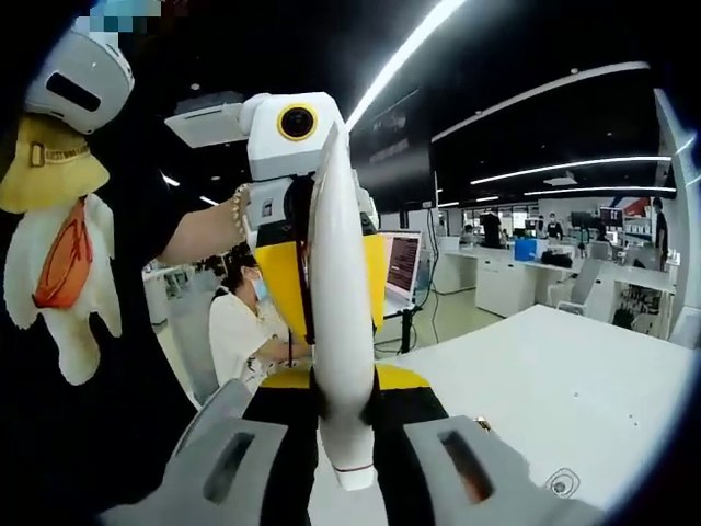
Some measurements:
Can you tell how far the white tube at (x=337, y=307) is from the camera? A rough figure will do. 3 in
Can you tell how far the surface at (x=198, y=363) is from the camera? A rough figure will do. 27 in
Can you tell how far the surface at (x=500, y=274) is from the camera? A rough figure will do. 95 in
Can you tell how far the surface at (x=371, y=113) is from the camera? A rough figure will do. 104 in
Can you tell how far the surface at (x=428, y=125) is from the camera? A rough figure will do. 20 in
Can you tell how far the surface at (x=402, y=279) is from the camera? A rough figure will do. 30 in
